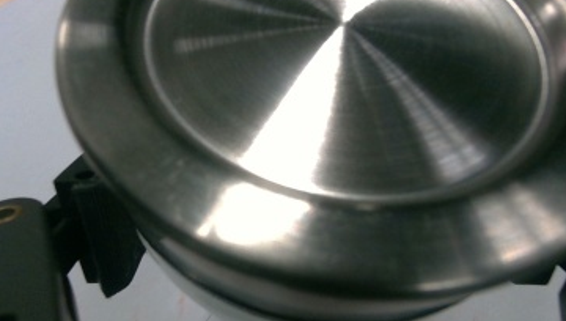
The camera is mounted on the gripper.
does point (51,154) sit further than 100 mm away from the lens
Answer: yes
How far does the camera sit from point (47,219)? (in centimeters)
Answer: 7.1 cm
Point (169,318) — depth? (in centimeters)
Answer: 17.0 cm
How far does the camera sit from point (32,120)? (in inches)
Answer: 9.0 in
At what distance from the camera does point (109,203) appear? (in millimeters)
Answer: 78 mm
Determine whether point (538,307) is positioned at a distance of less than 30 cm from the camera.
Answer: yes
